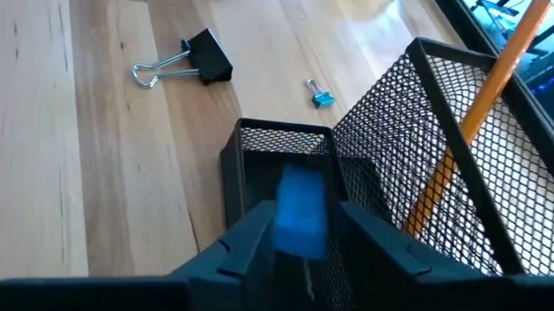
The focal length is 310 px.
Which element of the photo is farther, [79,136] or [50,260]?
[79,136]

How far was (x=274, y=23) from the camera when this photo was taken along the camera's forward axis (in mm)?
248

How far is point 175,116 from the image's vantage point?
0.174m

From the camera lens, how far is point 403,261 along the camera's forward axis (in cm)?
6.4

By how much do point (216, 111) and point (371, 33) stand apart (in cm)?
19.5

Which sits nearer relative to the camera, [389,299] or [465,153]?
[389,299]

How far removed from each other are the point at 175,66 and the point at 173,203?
8.9 centimetres

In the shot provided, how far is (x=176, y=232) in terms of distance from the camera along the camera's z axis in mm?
145

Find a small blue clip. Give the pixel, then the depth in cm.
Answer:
[318, 93], 22.9 cm

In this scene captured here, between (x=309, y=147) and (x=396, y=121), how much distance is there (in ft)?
0.203

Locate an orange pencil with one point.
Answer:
(479, 110)

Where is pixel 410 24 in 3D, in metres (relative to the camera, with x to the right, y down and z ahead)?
(0.150, -0.146, 0.340)

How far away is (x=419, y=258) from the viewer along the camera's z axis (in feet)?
0.212

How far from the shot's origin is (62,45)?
0.168 metres

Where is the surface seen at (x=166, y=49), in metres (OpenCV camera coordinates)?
(-0.069, -0.067, 0.194)

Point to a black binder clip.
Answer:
[186, 63]

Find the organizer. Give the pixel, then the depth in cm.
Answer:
(445, 114), 10.1 cm

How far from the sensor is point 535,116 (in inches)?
12.66

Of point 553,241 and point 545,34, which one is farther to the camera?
point 545,34

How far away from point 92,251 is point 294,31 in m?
0.212

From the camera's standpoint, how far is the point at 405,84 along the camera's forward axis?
0.117 metres
